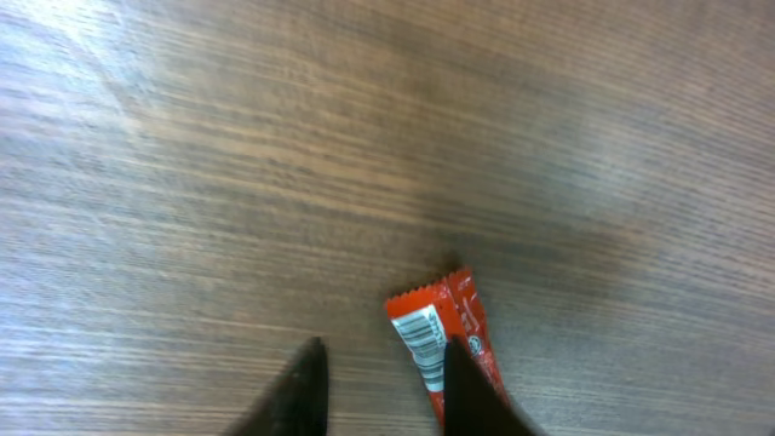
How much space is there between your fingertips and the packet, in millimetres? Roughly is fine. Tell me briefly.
Distance from the fingertips to the packet: 46 millimeters.
